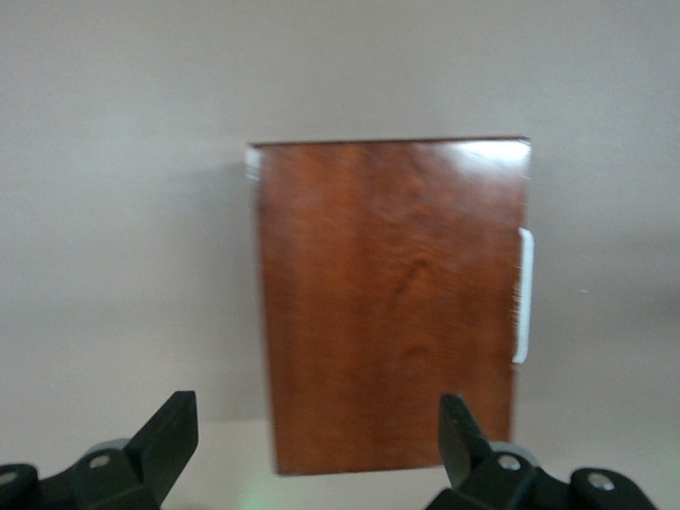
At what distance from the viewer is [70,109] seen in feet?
1.832

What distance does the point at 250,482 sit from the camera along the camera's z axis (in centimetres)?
68.0

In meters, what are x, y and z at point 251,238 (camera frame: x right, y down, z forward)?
(-0.135, -0.031, 0.603)

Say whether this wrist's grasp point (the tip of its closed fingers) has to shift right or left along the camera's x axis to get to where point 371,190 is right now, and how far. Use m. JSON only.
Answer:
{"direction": "right", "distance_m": 0.037}

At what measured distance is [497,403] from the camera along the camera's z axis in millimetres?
433

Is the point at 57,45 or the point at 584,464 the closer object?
the point at 57,45

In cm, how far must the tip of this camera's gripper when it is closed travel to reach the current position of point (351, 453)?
30.9

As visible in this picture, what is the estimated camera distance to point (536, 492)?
0.323ft

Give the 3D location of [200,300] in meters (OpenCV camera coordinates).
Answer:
(-0.214, 0.061, 0.616)

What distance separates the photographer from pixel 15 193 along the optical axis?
576 mm

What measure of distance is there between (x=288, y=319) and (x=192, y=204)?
28.0 centimetres

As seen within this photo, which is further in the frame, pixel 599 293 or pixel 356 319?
pixel 599 293

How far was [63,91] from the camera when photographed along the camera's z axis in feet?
1.817

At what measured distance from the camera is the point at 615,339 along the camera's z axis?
2.156 ft

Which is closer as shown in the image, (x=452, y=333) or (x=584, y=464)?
(x=452, y=333)

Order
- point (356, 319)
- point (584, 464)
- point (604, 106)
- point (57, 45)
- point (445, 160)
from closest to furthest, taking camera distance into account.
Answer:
point (445, 160), point (356, 319), point (57, 45), point (604, 106), point (584, 464)

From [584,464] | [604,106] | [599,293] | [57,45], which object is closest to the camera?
[57,45]

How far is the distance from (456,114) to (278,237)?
1.133 ft

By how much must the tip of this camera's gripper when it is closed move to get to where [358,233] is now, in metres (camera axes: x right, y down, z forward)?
(0.025, -0.087, 0.228)

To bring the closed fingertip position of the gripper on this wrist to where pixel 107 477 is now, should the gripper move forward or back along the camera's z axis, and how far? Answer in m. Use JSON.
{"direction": "back", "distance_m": 0.066}

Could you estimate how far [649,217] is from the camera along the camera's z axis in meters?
0.622

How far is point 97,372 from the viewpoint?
2.070ft

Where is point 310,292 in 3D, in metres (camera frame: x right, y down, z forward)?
(-0.032, 0.032, 0.402)

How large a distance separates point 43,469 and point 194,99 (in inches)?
24.81

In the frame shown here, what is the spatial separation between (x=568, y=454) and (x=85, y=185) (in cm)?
87.4

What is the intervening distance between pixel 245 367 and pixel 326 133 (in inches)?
14.68

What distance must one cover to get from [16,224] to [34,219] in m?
0.027
